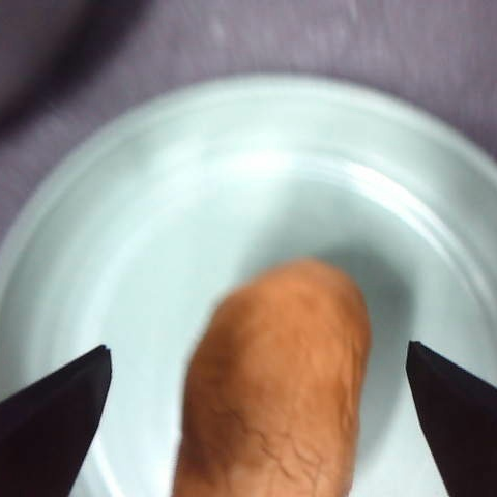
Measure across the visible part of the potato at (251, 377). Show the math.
Real span ≈ 4.4 cm
Opposite edges: (187, 370), (360, 391)
Apparent span = √((360 − 187)² + (391 − 370)²) = 174 px
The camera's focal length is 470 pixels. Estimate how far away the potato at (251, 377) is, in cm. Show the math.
Depth = focal length × real span ÷ apparent span = 470 × 4.4 ÷ 174 = 11.9 cm
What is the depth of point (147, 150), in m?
0.172
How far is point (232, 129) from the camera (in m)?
0.169
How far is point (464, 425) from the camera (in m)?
0.097
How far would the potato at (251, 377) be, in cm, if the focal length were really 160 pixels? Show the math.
Depth = focal length × real span ÷ apparent span = 160 × 4.4 ÷ 174 = 4.0 cm
